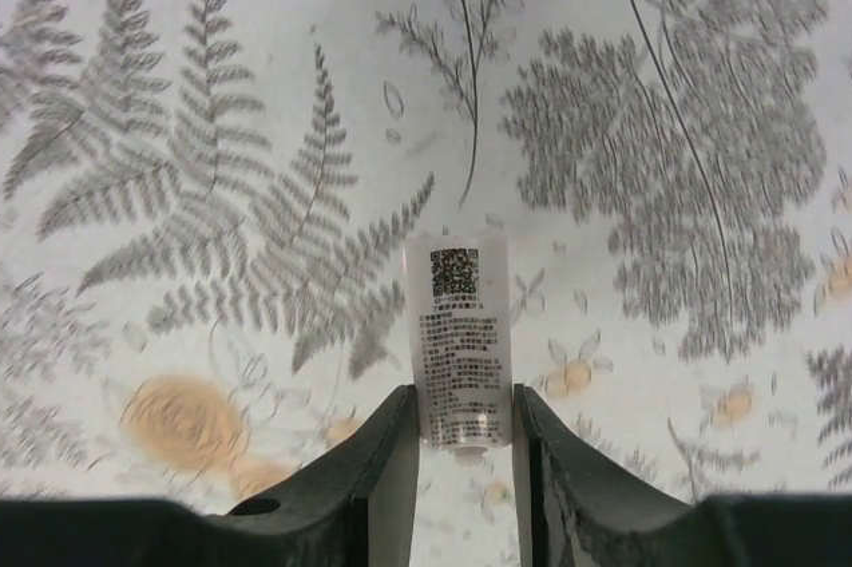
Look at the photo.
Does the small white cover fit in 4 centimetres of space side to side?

Yes

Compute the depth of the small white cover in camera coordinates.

The small white cover sits about 13.6 centimetres away.

